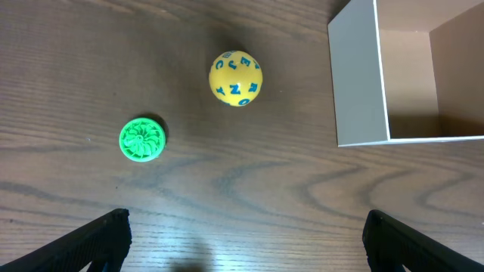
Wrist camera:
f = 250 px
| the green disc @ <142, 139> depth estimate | 28.5 cm |
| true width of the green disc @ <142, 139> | 5.3 cm |
